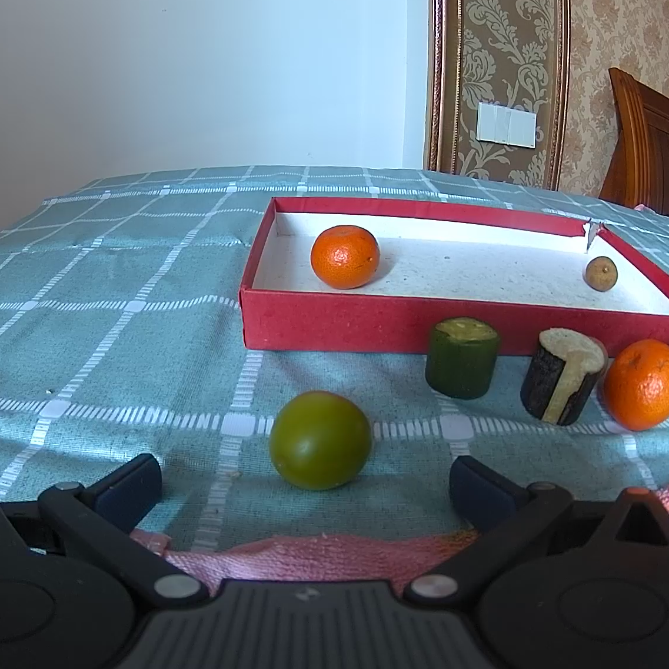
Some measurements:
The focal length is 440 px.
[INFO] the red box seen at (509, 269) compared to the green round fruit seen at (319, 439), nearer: The green round fruit
